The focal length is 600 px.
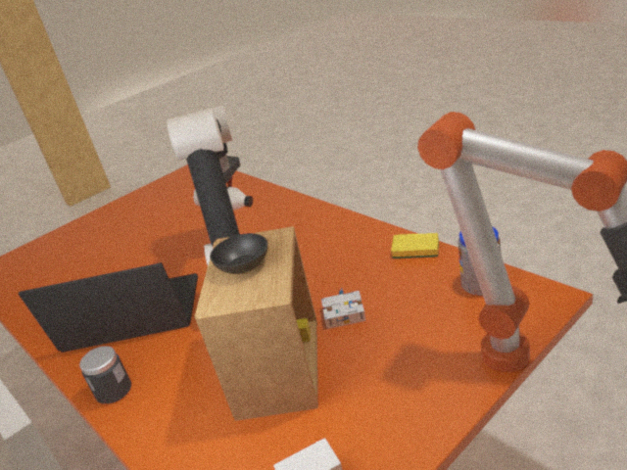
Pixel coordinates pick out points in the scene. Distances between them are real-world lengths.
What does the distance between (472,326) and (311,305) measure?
0.339 m

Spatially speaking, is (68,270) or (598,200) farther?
(68,270)

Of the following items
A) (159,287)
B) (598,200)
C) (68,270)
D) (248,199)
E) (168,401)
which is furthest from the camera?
(68,270)

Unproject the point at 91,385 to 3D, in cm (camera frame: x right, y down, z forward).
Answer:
(-43.6, 29.6, 119.8)

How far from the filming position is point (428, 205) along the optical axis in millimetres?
2892

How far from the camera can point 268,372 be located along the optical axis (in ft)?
3.471

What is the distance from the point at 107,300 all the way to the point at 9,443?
89.9 cm

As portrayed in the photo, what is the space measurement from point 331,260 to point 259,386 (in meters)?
0.502

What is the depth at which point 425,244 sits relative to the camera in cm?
144.6

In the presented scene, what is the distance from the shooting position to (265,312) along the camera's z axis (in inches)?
38.91

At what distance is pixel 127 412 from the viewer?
1.197m

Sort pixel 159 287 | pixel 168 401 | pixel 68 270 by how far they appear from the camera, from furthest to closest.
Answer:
pixel 68 270
pixel 159 287
pixel 168 401

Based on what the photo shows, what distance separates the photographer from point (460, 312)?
1.250m

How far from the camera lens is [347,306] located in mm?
1296

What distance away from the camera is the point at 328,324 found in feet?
4.213

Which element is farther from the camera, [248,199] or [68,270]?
[68,270]

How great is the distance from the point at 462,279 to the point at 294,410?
1.523 feet

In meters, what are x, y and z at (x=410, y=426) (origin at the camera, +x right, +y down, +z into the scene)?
(0.169, 0.332, 1.029)

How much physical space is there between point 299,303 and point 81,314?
48.3 centimetres

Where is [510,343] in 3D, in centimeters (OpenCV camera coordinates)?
(35.8, 19.7, 106.9)

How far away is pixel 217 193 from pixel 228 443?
19.61 inches

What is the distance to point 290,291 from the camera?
1009 millimetres
